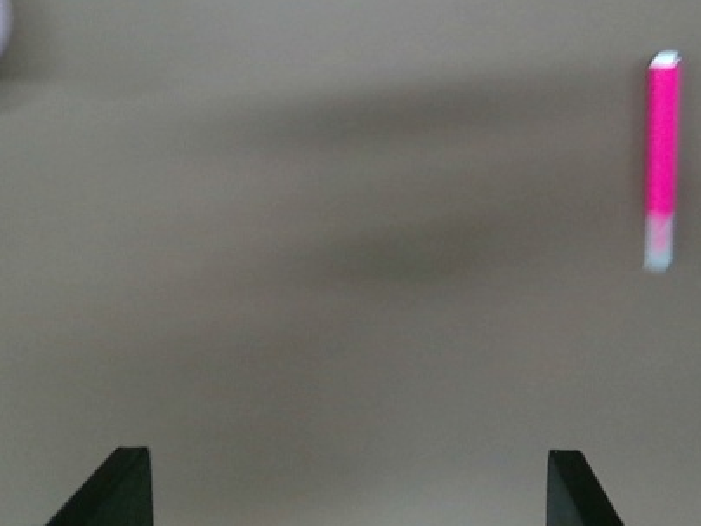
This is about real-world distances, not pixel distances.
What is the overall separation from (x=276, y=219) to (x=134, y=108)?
104 millimetres

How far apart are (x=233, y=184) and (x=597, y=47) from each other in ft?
0.745

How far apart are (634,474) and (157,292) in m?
0.356

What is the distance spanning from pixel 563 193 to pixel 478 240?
0.059m

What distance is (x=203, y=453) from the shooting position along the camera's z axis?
486mm

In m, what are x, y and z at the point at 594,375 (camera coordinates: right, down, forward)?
(0.165, 0.076, 0.451)

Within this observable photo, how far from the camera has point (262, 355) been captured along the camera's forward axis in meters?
0.452

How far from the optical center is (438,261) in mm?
422

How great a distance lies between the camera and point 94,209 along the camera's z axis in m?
0.416

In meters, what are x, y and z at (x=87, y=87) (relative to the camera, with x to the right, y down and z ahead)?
(-0.150, -0.100, 0.386)

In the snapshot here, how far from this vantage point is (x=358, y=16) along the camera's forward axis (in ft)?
1.195

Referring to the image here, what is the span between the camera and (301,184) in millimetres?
405

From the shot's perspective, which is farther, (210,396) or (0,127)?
(210,396)

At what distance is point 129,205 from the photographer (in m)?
0.414

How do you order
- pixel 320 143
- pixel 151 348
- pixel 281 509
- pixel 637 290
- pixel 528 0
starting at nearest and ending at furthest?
pixel 528 0 → pixel 320 143 → pixel 637 290 → pixel 151 348 → pixel 281 509

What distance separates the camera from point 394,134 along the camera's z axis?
390 millimetres

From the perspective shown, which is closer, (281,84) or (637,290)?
(281,84)

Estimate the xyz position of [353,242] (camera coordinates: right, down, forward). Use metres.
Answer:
(0.002, -0.013, 0.418)

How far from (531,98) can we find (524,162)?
3.9 centimetres

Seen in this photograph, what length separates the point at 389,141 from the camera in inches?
15.43

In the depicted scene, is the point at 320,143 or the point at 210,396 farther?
the point at 210,396

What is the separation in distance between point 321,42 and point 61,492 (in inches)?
14.41

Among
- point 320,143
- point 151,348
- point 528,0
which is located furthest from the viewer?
point 151,348
